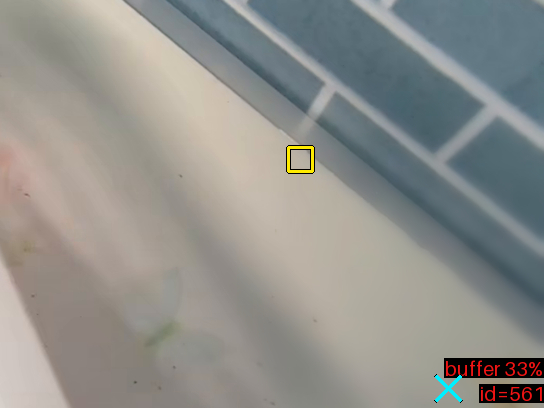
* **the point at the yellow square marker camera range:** 27.2 cm
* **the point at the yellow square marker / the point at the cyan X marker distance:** 11.6 cm
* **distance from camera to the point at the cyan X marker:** 24.3 cm
